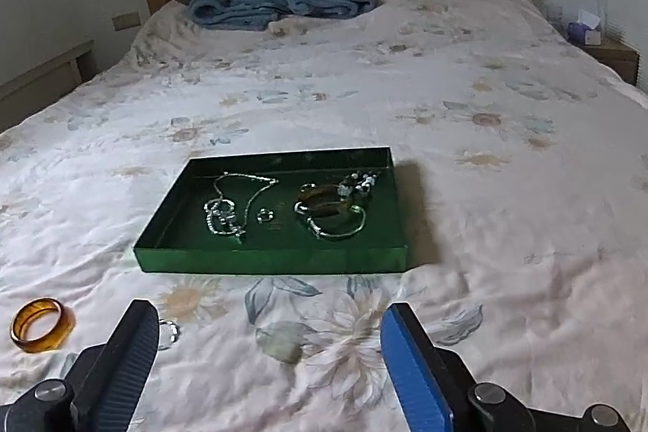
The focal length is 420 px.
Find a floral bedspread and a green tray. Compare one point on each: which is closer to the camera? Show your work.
Floral bedspread: pixel (594, 257), depth ≈ 35.1 cm
Green tray: pixel (166, 251), depth ≈ 45.3 cm
Depths: 35.1 < 45.3
Closer to the camera: floral bedspread
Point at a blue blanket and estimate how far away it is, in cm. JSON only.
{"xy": [254, 3], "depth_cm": 156.7}
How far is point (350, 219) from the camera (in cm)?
49.8
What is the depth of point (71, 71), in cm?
206.1
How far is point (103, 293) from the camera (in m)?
0.45
